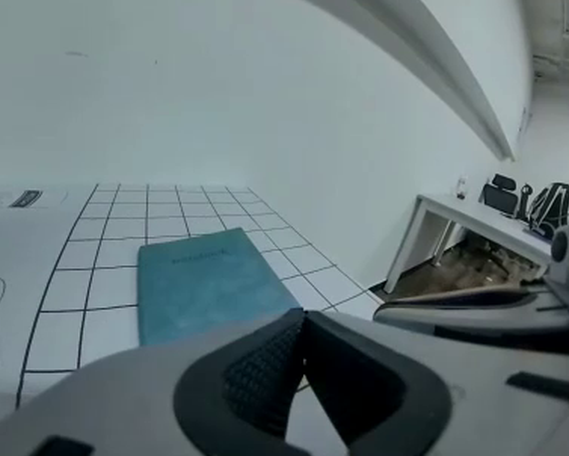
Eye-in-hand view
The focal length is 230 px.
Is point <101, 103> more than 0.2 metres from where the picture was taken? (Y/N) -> Y
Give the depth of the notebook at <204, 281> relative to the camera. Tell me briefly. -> 0.249 metres or so.
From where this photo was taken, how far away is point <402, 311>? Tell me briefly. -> Depth: 0.113 metres.
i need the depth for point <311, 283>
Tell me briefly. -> That's 0.315 metres.
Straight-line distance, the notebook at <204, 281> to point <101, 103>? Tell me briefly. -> About 0.457 metres apart.
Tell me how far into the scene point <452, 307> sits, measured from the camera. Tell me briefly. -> Point <452, 307> sits about 0.102 metres away.
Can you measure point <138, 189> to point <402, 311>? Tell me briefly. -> It comes to 0.554 metres.
